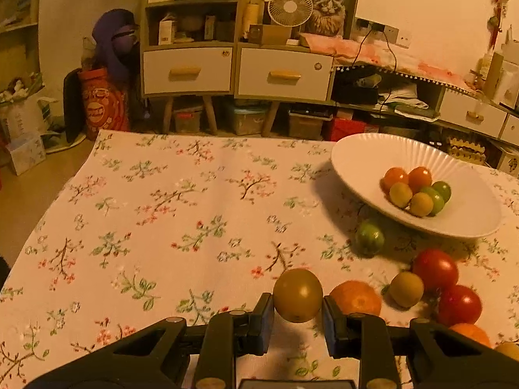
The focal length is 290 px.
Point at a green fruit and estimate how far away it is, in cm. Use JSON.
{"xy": [369, 237], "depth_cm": 24.1}
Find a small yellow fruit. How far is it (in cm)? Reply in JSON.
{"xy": [407, 288], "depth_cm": 20.4}
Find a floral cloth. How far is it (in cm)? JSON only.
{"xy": [150, 210], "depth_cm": 25.1}
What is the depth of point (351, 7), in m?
1.019
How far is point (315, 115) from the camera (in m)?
1.141
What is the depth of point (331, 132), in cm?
120.4
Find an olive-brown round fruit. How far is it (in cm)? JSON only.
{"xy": [298, 294], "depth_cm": 14.0}
